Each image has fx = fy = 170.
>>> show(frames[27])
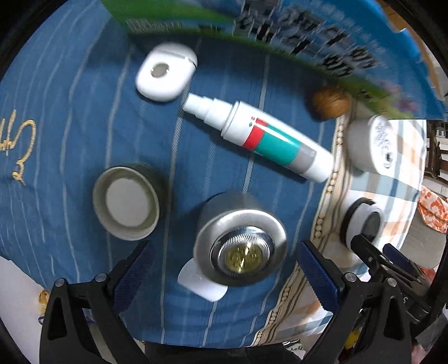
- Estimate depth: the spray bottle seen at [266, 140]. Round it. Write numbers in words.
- Eleven centimetres
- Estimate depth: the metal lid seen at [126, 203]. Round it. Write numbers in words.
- Eleven centimetres
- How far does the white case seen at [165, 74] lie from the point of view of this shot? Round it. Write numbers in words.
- Nine centimetres
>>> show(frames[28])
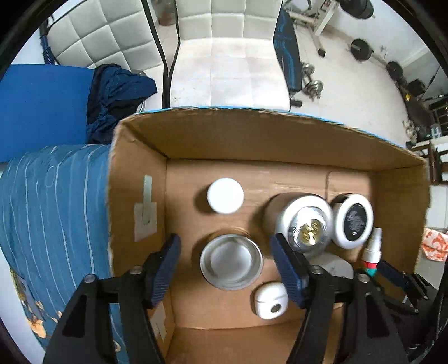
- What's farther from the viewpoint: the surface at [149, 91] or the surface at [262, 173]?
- The surface at [149, 91]
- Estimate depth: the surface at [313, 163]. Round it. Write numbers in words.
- Eighteen centimetres
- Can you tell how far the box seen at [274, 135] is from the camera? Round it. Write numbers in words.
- Eleven centimetres
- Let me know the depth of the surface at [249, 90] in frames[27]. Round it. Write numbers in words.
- Twelve centimetres
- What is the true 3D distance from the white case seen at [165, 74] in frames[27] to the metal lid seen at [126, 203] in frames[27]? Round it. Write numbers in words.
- Ten centimetres
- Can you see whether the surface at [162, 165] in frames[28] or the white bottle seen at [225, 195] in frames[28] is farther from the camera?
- The surface at [162, 165] in frames[28]
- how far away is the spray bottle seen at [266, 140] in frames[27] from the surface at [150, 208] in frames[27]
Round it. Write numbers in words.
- Ten centimetres
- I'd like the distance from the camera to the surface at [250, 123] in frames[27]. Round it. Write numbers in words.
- Eleven centimetres
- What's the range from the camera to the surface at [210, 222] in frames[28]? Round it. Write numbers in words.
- Nineteen centimetres
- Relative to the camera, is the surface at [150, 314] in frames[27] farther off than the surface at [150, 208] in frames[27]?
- Yes
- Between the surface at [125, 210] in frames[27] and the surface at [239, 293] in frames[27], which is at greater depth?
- The surface at [239, 293] in frames[27]
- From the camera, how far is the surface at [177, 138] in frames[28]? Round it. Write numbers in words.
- Twelve centimetres
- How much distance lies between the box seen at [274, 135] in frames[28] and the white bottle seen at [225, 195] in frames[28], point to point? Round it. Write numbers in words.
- Six centimetres
